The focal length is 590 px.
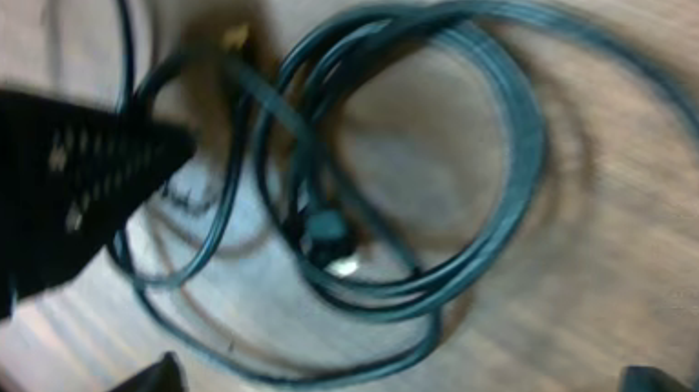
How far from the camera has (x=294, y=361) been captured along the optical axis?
258 mm

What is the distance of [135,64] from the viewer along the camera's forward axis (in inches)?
10.37

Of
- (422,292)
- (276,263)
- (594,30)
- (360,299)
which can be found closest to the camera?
(594,30)

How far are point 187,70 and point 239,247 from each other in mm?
76

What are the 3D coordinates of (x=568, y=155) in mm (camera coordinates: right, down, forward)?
(63, -11, 163)

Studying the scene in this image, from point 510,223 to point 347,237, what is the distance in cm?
6.3

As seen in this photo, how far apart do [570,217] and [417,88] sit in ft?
0.203

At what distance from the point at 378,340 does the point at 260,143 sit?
88 millimetres

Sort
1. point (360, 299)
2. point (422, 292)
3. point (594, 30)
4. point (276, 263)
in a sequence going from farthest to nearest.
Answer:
point (276, 263) → point (360, 299) → point (422, 292) → point (594, 30)

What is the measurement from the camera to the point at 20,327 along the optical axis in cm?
41.1

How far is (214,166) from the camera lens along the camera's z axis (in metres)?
0.253

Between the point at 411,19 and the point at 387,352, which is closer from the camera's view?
the point at 411,19

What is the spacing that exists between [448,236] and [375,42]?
0.067m

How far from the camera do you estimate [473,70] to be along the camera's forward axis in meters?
0.173

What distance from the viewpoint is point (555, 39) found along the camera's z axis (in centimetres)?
15.6

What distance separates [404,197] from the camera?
0.659 ft

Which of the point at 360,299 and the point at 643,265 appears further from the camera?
the point at 360,299

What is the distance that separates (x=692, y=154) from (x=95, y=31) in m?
0.247

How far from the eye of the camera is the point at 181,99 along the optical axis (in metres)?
0.253

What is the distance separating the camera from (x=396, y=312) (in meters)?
0.206

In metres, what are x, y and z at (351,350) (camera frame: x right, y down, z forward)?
(0.001, 0.061, 0.236)

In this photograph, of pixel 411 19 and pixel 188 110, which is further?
pixel 188 110

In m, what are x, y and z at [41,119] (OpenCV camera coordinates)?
(-0.095, -0.024, 0.193)
